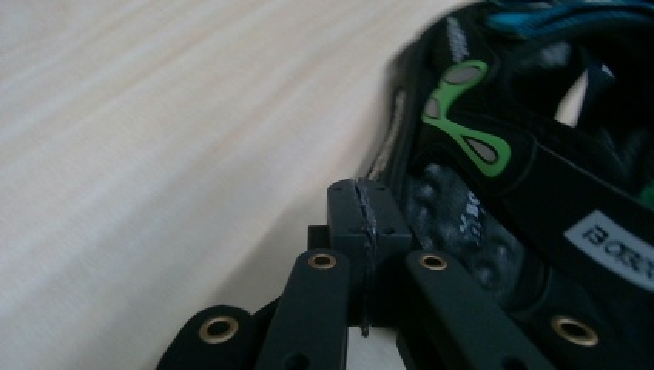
Q1. Could you estimate how far the spot at (91, 278) is from the camera?
A1. 11.3 centimetres

Q2. what depth is the spot at (242, 105) at
A2. 15.8 centimetres

Q3. Which of the spot at (448, 285) and the spot at (175, 221) is the camera farther from?
A3. the spot at (175, 221)

Q4. Out of the spot at (446, 335) and the spot at (33, 245), which is closer in?
A4. the spot at (446, 335)

Q5. How far does the spot at (528, 326) lie from the point of view of this shot?
A5. 5.6 centimetres

Q6. How far is the spot at (91, 278) from the spot at (175, 221)?
A6. 3.2 centimetres

